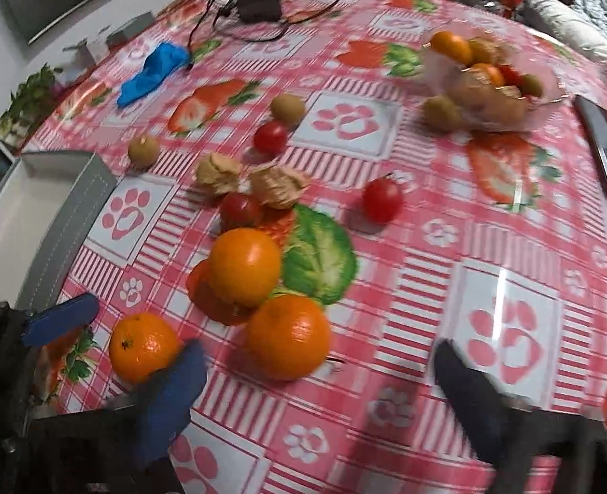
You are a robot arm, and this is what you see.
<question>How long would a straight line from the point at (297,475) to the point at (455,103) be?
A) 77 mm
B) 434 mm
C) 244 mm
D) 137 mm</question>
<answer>C</answer>
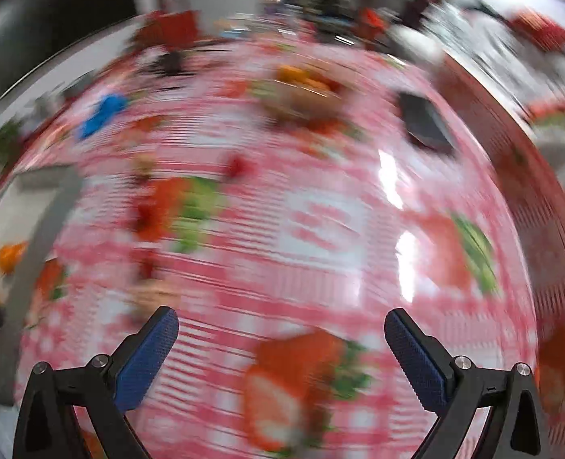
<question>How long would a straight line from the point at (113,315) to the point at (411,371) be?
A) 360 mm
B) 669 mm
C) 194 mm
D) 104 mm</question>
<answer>C</answer>
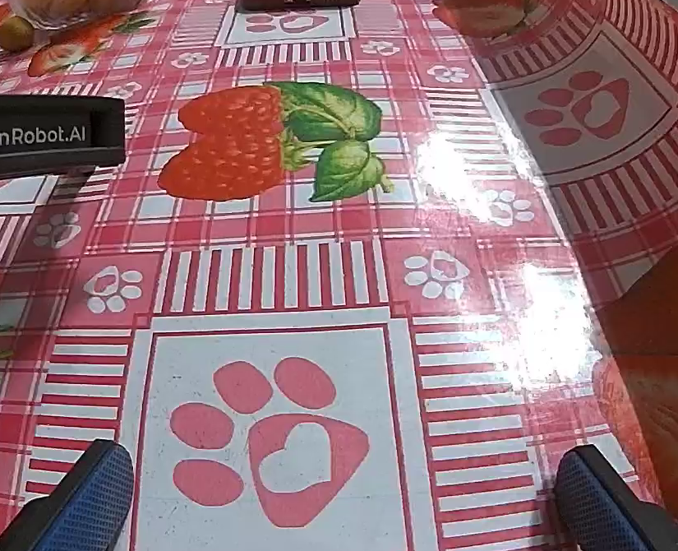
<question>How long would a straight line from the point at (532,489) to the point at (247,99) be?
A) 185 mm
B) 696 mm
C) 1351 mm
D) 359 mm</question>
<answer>A</answer>
